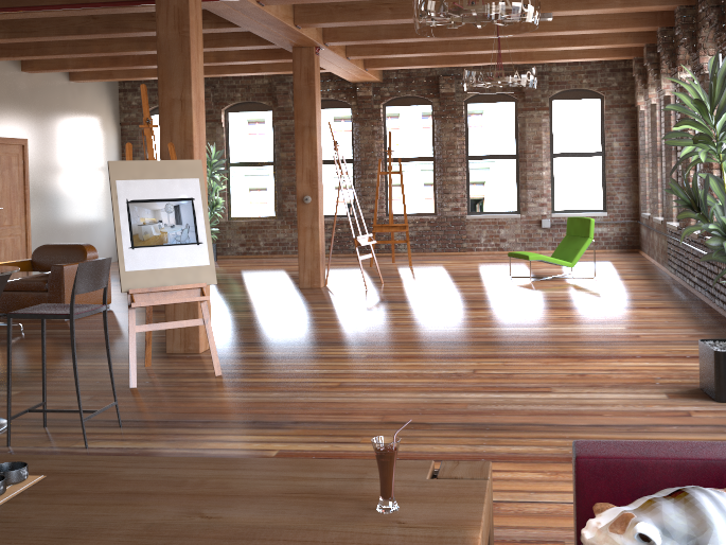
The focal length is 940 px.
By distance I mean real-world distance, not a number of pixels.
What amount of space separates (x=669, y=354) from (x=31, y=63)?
10744 mm

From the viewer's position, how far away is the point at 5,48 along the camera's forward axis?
12.5 m

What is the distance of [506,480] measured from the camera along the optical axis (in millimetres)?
4335

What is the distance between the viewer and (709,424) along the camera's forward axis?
512cm

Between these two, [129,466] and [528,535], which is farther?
[528,535]

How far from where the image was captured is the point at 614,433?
503 centimetres

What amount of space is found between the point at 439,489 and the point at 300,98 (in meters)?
9.77

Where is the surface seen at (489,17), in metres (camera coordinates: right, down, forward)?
(0.75, -1.51, 5.43)

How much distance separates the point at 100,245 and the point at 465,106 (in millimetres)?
6880

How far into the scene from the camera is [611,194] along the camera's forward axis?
631 inches

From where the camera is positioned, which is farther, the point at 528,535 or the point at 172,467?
the point at 528,535

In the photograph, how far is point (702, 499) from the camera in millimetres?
2219

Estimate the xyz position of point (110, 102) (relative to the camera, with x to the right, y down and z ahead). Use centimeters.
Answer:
(-457, -309, 1704)

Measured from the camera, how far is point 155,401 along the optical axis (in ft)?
20.2

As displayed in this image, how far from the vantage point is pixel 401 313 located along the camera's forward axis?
967 cm

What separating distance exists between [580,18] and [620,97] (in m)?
4.92

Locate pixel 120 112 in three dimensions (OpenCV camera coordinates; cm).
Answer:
(-448, -295, 1738)

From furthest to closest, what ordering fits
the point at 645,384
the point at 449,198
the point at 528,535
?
1. the point at 449,198
2. the point at 645,384
3. the point at 528,535

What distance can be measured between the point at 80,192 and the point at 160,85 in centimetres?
891

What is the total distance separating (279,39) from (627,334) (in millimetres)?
5634

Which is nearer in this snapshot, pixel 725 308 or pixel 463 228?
pixel 725 308

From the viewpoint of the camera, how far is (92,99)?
53.7ft

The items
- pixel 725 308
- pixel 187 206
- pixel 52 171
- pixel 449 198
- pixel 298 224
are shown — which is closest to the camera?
pixel 187 206
